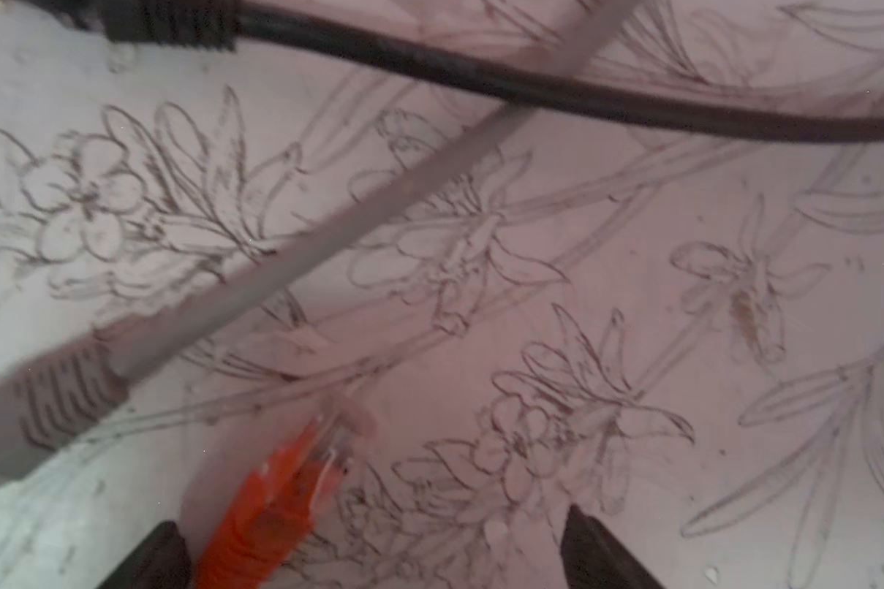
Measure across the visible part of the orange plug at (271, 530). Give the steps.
Physical size ≈ 1.5 cm
Opposite edges: (235, 498), (293, 550)
Apparent size = √((293 - 235)² + (550 - 498)²) = 78 px
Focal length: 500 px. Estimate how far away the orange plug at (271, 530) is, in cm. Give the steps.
Distance = focal length · physical size / apparent size = 500 · 1.5 / 78 = 9.6 cm
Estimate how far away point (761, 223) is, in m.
0.123
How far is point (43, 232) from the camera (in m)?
0.092
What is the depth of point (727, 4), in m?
0.120
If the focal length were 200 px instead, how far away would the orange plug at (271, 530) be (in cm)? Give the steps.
Distance = focal length · physical size / apparent size = 200 · 1.5 / 78 = 3.8 cm
